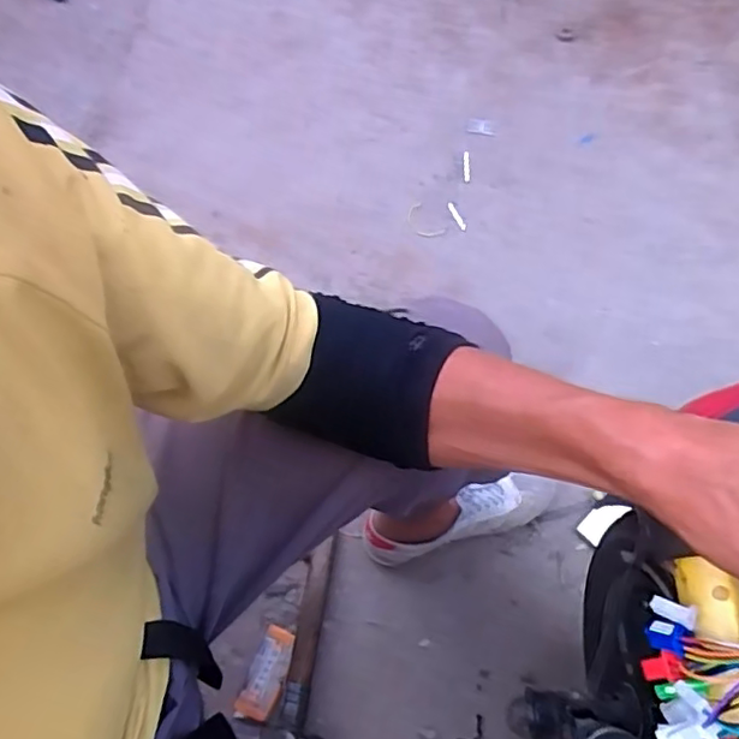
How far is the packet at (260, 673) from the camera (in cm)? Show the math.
Opposite edges: (288, 628), (248, 719)
Real size ≈ 13.2 cm
Size in the image = √((288 - 248)² + (719 - 628)²) = 99 px
Focal length ≈ 680 px
Depth = focal length · real size / size in the image = 680 · 13.2 / 99 = 90.7 cm
